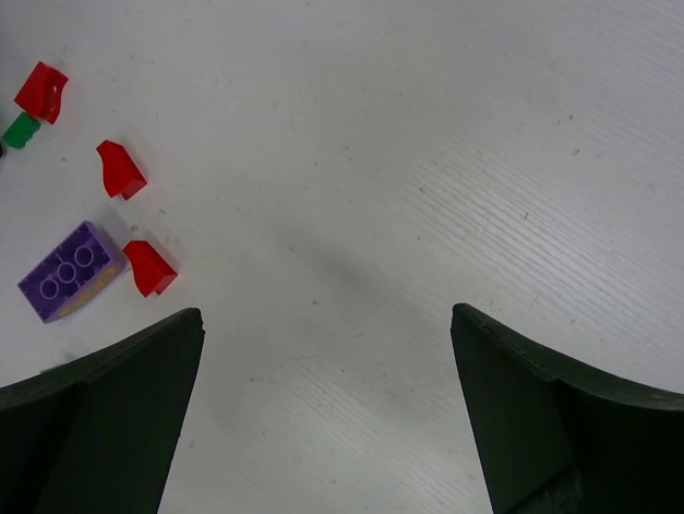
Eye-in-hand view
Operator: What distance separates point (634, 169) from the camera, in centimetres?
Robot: 23.2 cm.
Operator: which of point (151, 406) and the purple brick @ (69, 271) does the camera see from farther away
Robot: The purple brick @ (69, 271).
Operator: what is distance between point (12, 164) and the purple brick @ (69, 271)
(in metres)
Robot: 0.096 m.
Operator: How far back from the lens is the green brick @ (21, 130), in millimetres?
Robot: 286 mm.
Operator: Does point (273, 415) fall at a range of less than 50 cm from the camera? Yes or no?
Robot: Yes.
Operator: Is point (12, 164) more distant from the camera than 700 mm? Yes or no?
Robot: No.
